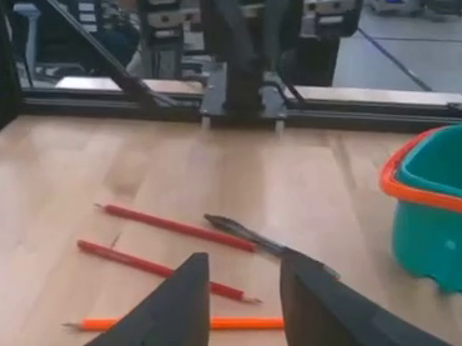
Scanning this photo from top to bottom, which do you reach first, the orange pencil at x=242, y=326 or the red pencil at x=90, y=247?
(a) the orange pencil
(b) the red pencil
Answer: b
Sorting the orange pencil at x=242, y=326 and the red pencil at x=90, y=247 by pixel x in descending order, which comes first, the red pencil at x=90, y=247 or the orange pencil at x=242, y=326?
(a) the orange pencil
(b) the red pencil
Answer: a
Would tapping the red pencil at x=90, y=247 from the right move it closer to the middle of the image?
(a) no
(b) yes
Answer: a
